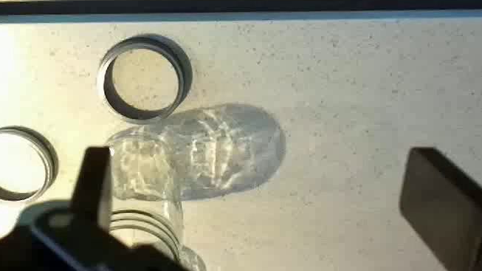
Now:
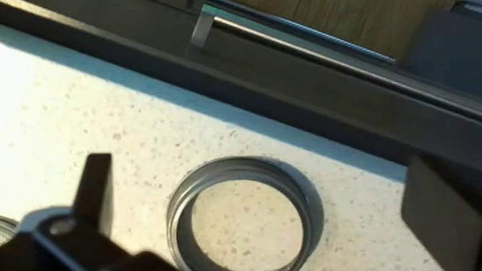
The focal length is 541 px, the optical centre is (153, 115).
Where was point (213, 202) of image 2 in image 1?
[122, 72]
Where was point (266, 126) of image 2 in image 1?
[134, 17]
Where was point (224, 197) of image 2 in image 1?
[126, 66]
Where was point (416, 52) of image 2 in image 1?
out of view
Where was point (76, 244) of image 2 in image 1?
on the gripper
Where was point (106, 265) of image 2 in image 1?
on the gripper
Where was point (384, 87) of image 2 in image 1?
out of view
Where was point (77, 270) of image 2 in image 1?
on the gripper
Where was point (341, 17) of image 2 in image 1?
out of view
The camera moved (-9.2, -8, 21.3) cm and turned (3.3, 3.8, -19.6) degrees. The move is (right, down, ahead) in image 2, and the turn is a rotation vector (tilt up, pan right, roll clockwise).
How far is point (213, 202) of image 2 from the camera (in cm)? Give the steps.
In image 1: (122, 72)
Lens distortion: small
With the camera's turn undone = (122, 72) rotated by (-3.3, -3.8, 19.6) degrees = (98, 89)
Parallax in x = 98 - 213 = -115 px
Pixels from centre = 98 - 153 = -55 px
Depth = (focal length · move right - pixels from centre · move ahead) / parallax = (541 · (-9.2) - (-55) · 21.3) / (-115) = (-4977.2 - (-1171.5)) / (-115) = -3805.7 / (-115) = 33.1 cm
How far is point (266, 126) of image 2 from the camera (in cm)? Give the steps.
In image 1: (134, 17)
Lens distortion: small
With the camera's turn undone = (134, 17) rotated by (-3.3, -3.8, 19.6) degrees = (128, 41)
Parallax in x = 128 - 266 = -138 px
Pixels from centre = 128 - 153 = -25 px
Depth = (focal length · move right - pixels from centre · move ahead) / parallax = (541 · (-9.2) - (-25) · 21.3) / (-138) = (-4977.2 - (-532.5)) / (-138) = -4444.7 / (-138) = 32.2 cm
